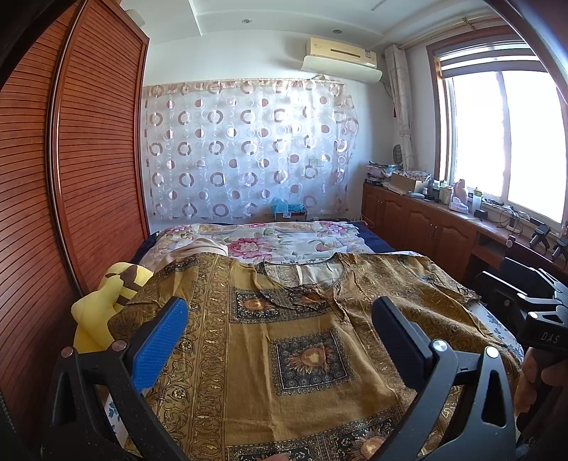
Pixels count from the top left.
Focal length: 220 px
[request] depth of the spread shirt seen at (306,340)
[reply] In this image, the depth of the spread shirt seen at (306,340) is roughly 0.29 m.
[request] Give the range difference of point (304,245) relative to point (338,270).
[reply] Relative to point (338,270), point (304,245) is further back by 0.74 m.
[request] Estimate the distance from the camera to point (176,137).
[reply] From the viewpoint of this photo, point (176,137) is 1.78 m away.
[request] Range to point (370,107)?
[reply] The distance from the camera to point (370,107) comes out to 1.91 m.
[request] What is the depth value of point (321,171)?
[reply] Point (321,171) appears at a camera distance of 2.09 m.
